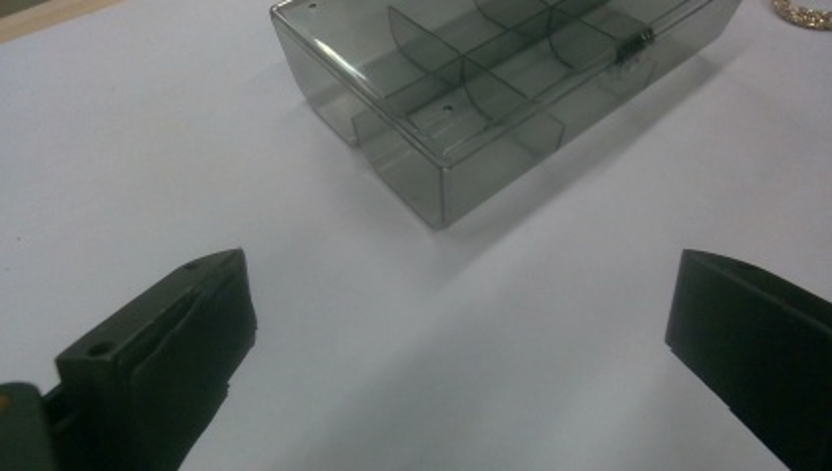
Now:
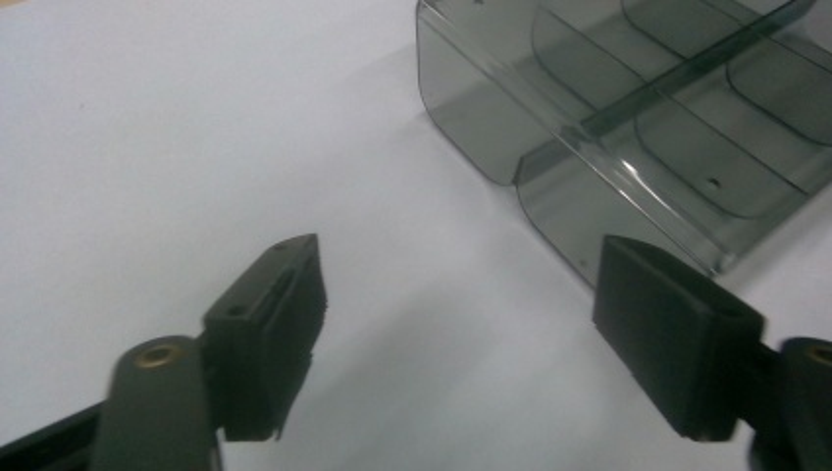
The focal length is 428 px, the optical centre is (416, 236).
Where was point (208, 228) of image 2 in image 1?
[213, 156]
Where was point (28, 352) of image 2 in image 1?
[91, 241]
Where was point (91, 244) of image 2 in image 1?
[129, 174]
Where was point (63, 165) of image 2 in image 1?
[105, 128]
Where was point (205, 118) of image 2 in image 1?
[206, 88]
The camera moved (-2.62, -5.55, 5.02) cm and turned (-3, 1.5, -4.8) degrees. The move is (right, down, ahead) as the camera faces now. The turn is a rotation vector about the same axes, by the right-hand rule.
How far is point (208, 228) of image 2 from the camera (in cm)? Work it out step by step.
Match in image 1: (213, 156)
Lens distortion: small
With the camera's turn undone = (213, 156) rotated by (3, -1.5, 4.8) degrees = (205, 114)
Shift in y = 114 - 228 = -114 px
Pixels from centre = 114 - 236 = -122 px
Depth = (focal length * move down - pixels from centre * move ahead) / shift = (428 * (-5.55) - (-122) * 5.02) / (-114) = (-2375.4 - (-612.44)) / (-114) = -1762.96 / (-114) = 15.5 cm
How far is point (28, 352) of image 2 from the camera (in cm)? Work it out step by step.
Match in image 1: (91, 241)
Lens distortion: small
With the camera's turn undone = (91, 241) rotated by (3, -1.5, 4.8) degrees = (74, 190)
Shift in y = 190 - 352 = -162 px
Pixels from centre = 190 - 236 = -46 px
Depth = (focal length * move down - pixels from centre * move ahead) / shift = (428 * (-5.55) - (-46) * 5.02) / (-162) = (-2375.4 - (-230.92)) / (-162) = -2144.48 / (-162) = 13.2 cm
